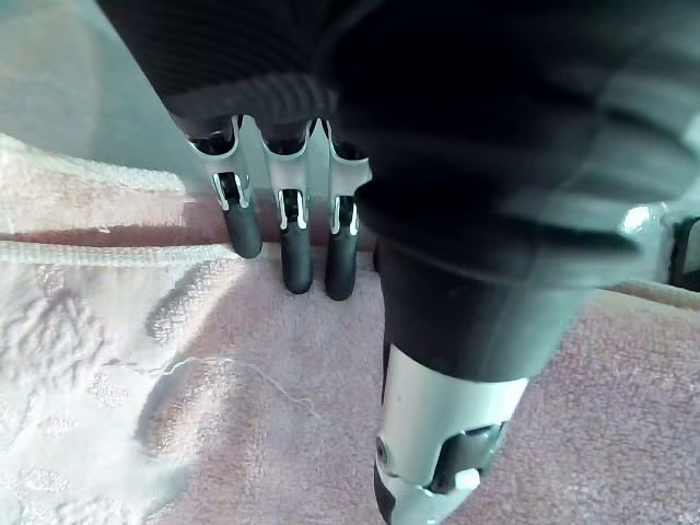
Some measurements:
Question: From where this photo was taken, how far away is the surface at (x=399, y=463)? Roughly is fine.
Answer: That's 0.08 metres.

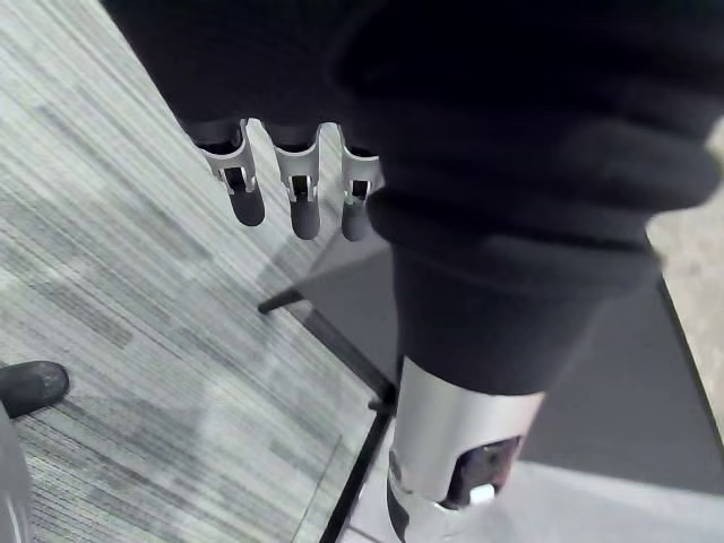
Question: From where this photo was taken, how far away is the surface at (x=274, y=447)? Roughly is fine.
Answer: That's 0.70 metres.

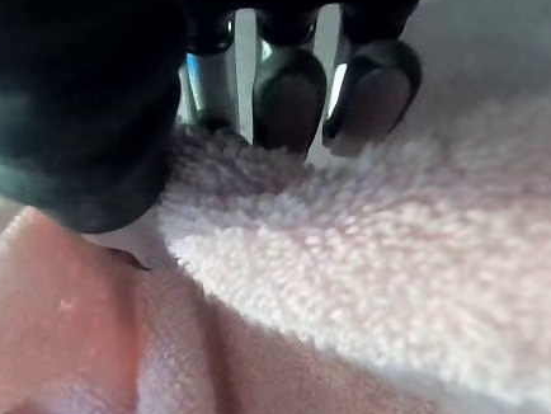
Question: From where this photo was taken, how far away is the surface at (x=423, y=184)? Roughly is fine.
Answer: That's 0.12 metres.

